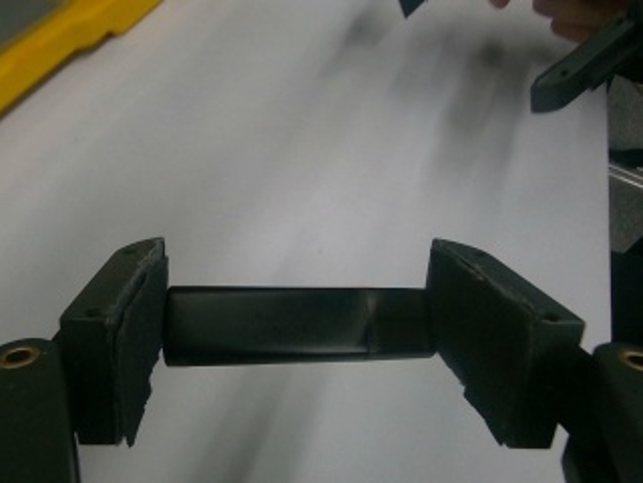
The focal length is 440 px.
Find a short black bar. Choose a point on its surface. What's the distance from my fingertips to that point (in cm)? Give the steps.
Where the fingertips would meet: pixel (296, 270), depth ≈ 11.4 cm
Short black bar: pixel (286, 325), depth ≈ 8.4 cm
Forward = object depth - fingertip depth = 8.4 - 11.4 = -3.0 cm
Right of the fingertips ≈ -0.4 cm
Down from the fingertips ≈ 0.9 cm
Straight-line distance = √(forward² + right² + down²) = √((-3.0)² + (-0.4)² + 0.9²) = 3.2 cm
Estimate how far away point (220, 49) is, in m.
0.262
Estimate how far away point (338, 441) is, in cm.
15.6
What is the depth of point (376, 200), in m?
0.217
